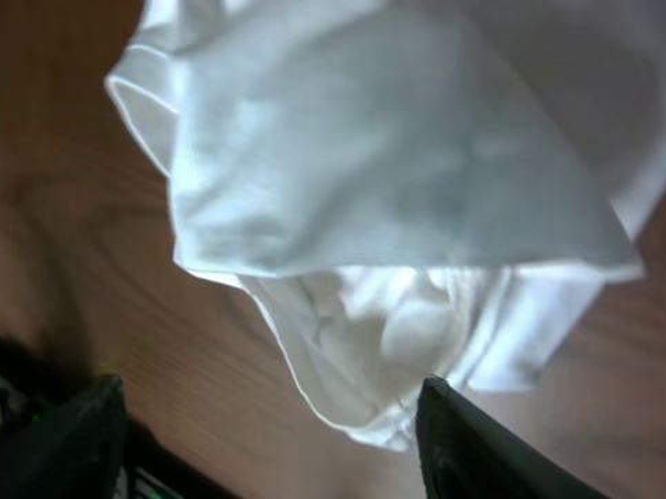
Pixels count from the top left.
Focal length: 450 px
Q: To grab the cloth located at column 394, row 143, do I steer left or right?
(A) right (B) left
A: A
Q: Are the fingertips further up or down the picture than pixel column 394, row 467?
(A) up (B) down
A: A
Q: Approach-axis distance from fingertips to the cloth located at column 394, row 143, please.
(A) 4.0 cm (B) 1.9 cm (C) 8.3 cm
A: A
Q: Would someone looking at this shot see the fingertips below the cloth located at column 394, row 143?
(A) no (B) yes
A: B
